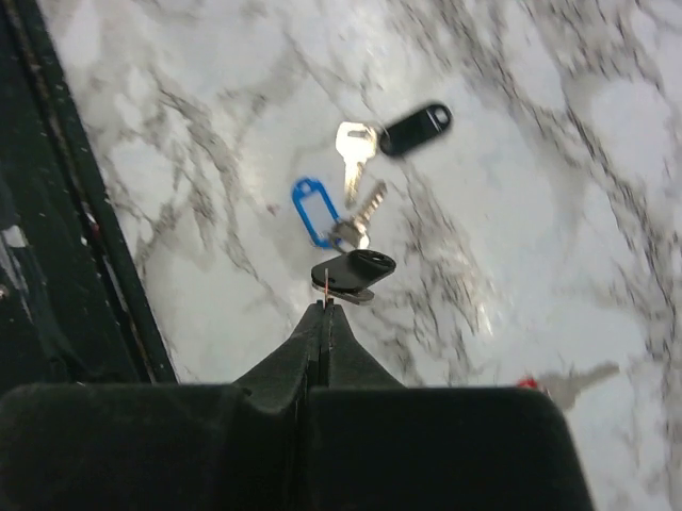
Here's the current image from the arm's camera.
**How long is the small blue-tagged key located at (311, 199) in reality?**
~39 millimeters

**how long the black oval-tagged key located at (429, 121) is?**
~48 millimeters

**Edge to edge, how wide is the black oval-tagged key located at (429, 121)?**
~19 millimeters

**Give your best guess for how wide the small blue-tagged key located at (311, 199) is.**
~22 millimeters

